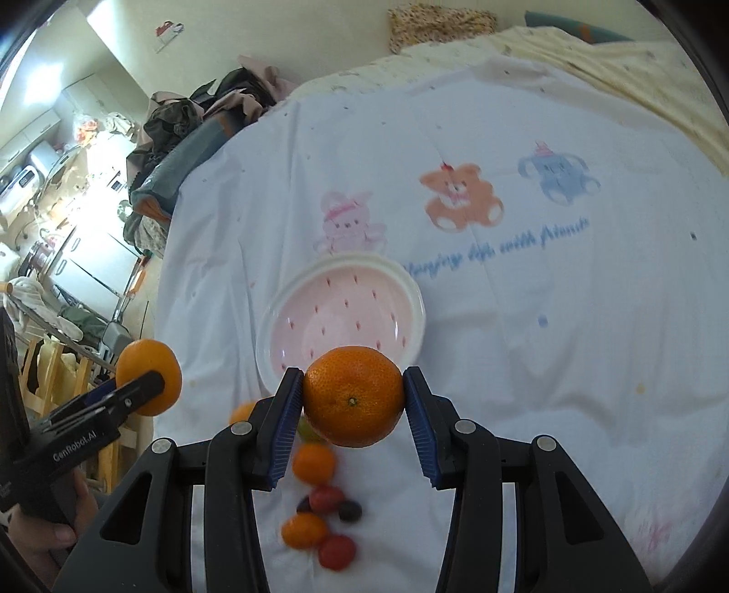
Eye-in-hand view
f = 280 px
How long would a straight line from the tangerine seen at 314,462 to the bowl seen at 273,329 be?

0.174 metres

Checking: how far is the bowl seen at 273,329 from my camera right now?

0.341 metres

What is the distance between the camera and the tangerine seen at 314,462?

0.225 metres

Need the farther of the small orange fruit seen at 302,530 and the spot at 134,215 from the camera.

the spot at 134,215

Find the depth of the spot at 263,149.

0.600 metres

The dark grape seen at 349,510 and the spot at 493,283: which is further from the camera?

the spot at 493,283

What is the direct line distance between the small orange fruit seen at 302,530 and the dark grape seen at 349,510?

0.047 metres

